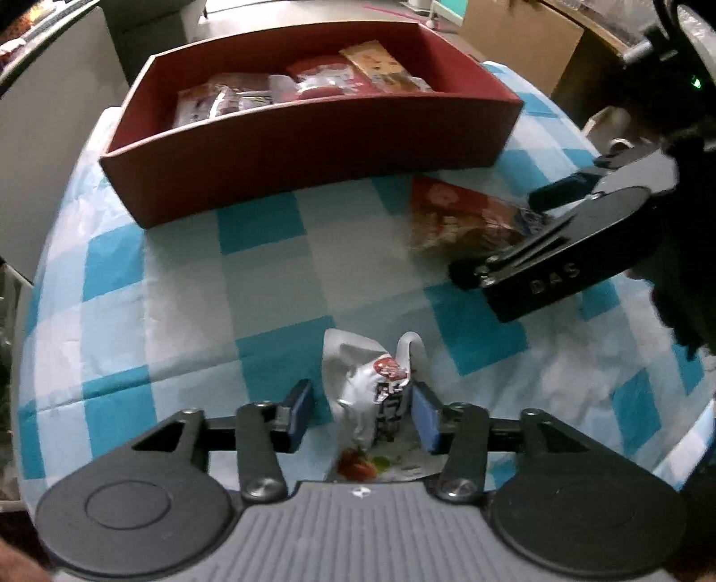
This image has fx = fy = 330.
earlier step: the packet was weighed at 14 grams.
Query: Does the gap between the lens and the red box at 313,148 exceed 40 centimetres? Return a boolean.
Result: False
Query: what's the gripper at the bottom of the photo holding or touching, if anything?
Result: it has a small, mostly white packet between its fingers.
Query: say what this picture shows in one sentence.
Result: two black robot grippers are handling small packets on a checked tablecloth next to an open red box.
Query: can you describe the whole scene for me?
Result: a table with a blue and white checked cloth has an open dark red box on it with several small packets inside. a black gripper at the bottom has a white packet between its fingers, and another black gripper reaches in from the right over a reddish packet.
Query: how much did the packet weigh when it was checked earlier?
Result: 14 grams
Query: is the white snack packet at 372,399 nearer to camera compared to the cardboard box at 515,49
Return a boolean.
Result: True
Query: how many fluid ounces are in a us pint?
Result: there are 16 us fluid ounces in a us pint.
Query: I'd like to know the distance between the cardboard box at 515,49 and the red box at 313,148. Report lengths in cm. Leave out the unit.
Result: 71.0
